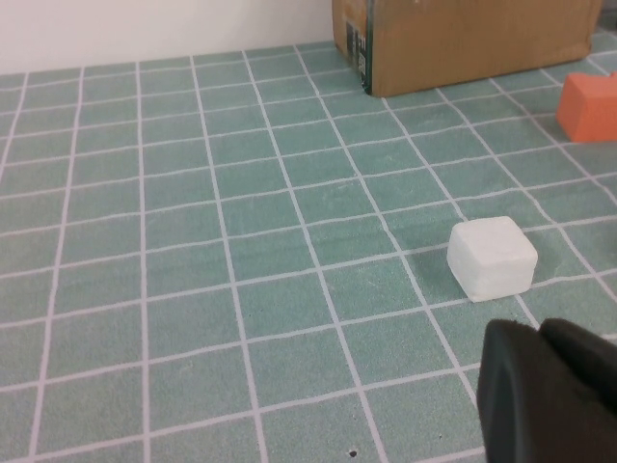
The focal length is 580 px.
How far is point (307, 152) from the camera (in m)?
0.44
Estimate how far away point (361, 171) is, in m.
0.42
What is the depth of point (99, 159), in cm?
44.2
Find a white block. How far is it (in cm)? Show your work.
Position in the image: (492, 256)
Opposite edges: (449, 266), (534, 249)
Apparent size = √((534 - 449)² + (266 - 249)²) = 87 px
Real size ≈ 4.6 cm
Depth = focal length × real size / apparent size = 580 × 4.6 / 87 = 30.7 cm
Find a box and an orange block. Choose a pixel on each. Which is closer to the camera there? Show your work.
Box: at (406, 45), depth ≈ 46.1 cm
Orange block: at (588, 105), depth ≈ 40.7 cm
Compare the depths: 40.7 < 46.1
Closer: orange block
